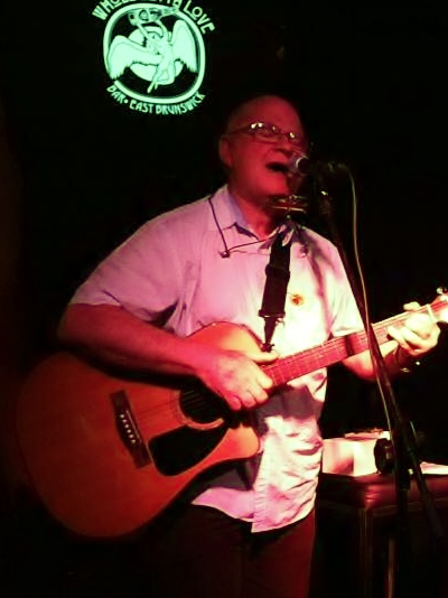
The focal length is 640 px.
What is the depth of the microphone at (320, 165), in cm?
152.1
